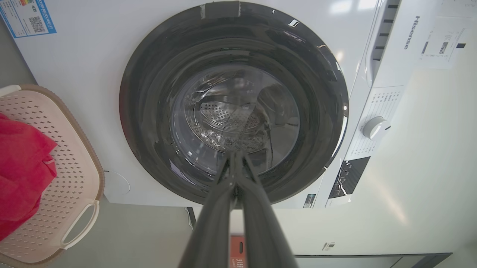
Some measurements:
Input: The white dial — how wide is it in reality? Round it.
Output: Around 2 inches across.
Input: Guess how far the white dial is from the lens. Round it.
Output: Roughly 17 inches.
